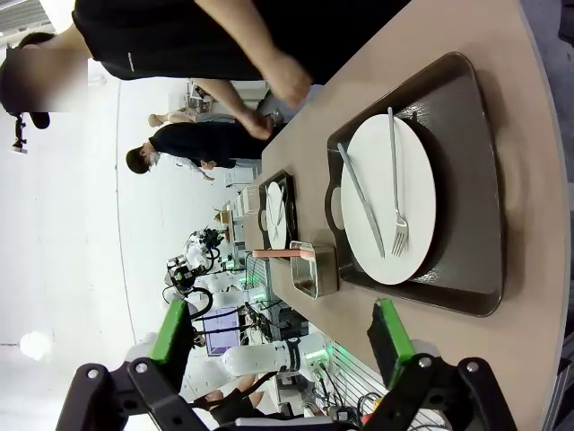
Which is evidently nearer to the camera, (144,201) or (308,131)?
(308,131)

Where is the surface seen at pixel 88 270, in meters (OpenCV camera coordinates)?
(-2.549, 0.628, 3.571)

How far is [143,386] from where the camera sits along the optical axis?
0.08 metres

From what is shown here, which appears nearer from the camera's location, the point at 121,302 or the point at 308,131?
the point at 308,131

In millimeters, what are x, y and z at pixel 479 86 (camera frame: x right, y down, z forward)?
(198, -140, 277)

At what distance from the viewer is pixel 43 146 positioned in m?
3.34

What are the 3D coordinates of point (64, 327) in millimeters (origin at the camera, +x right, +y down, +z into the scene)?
(-2979, 1405, 3434)

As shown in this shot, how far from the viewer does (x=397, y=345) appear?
104mm

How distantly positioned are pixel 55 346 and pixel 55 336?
0.496 feet

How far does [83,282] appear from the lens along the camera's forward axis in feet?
11.64

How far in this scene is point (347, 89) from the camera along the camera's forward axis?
60.2 centimetres

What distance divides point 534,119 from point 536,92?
2.8 centimetres

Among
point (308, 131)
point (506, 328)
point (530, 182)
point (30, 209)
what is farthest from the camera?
point (30, 209)

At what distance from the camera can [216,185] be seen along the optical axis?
411.1 centimetres

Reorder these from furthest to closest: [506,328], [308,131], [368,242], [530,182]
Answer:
[308,131], [368,242], [506,328], [530,182]

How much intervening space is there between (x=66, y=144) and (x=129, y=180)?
1.05m

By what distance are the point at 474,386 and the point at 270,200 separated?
114.9 cm

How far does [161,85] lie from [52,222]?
2305mm

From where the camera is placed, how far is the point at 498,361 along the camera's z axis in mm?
294

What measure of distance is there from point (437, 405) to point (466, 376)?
15 millimetres

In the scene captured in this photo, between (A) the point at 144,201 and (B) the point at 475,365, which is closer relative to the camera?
(B) the point at 475,365

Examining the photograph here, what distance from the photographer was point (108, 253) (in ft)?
12.02

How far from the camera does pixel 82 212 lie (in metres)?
3.54
